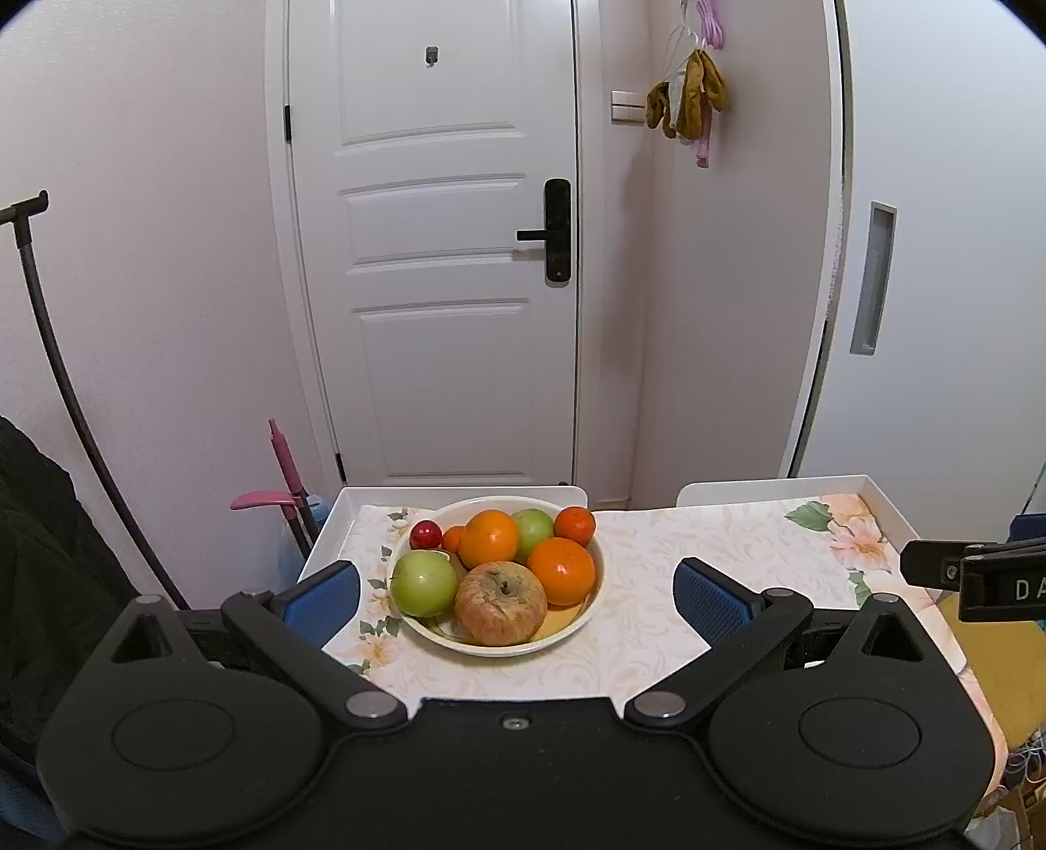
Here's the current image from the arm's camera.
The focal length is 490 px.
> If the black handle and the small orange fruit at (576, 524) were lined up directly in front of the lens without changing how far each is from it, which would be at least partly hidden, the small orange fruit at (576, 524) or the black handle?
the black handle
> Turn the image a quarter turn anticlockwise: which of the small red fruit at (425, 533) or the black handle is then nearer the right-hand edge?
the small red fruit
